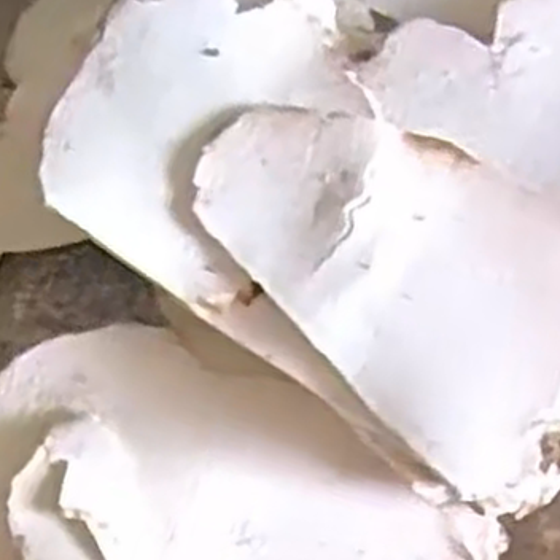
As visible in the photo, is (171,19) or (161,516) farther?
(171,19)

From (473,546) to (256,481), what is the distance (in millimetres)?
76

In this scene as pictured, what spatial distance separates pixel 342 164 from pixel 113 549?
5.92 inches

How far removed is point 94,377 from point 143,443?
3.2 cm

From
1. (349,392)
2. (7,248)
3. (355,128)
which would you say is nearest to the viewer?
(349,392)

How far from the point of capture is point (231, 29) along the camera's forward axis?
0.437m

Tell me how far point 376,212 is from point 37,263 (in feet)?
0.573

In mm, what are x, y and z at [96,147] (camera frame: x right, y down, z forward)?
(-66, -47, 423)

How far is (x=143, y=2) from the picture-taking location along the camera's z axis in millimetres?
444

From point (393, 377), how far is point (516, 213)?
0.236 ft

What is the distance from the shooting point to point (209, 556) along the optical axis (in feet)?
1.244

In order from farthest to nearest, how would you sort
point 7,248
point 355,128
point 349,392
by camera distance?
point 7,248 → point 355,128 → point 349,392

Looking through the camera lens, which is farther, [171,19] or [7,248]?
[7,248]

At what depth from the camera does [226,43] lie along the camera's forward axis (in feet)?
1.424

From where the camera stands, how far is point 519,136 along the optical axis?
0.404m

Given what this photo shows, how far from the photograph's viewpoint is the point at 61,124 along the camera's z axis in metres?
0.430

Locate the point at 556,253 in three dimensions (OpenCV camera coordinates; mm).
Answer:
(91, -9, 382)

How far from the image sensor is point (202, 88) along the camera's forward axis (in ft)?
1.402

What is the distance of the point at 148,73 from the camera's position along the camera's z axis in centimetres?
43.3

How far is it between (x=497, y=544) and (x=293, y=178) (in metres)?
0.141

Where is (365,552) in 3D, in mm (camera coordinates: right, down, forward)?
(28, 90, 378)

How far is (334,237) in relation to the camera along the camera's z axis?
393 millimetres

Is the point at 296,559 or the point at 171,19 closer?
the point at 296,559
